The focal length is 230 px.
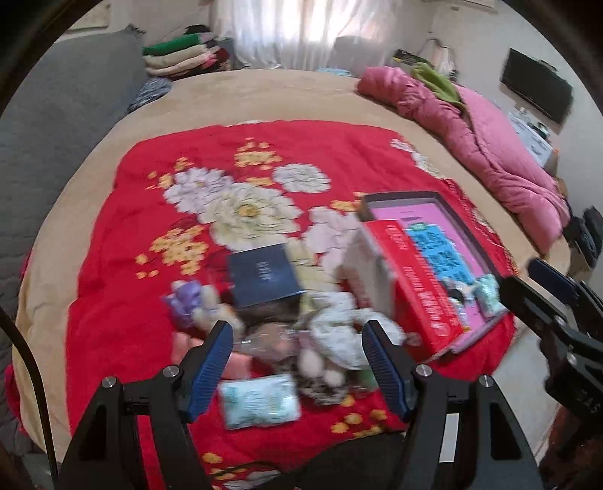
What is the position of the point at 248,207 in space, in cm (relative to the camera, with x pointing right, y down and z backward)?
(-9.0, -9.8, -39.0)

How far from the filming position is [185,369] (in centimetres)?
7.5

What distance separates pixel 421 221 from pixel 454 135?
24.33 inches

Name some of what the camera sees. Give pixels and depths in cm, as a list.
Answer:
- flat pale packet (260, 401): 19.2 cm
- dark box (264, 275): 25.4 cm

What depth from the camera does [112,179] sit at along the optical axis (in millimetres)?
415

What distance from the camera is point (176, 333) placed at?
9.17 inches

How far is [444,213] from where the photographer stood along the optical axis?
44.3cm

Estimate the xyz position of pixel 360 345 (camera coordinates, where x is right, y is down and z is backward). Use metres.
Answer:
(0.060, 0.080, -0.212)

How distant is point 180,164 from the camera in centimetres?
44.5

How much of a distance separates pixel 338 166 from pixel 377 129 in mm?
319

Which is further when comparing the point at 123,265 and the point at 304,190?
the point at 304,190

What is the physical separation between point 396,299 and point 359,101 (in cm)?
107.3

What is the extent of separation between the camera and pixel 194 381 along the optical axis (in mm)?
71

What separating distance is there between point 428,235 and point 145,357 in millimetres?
509

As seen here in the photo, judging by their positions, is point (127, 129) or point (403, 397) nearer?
point (403, 397)

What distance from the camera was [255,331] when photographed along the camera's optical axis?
0.245 m

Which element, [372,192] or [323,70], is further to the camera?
[323,70]

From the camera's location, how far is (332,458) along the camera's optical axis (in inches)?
7.83
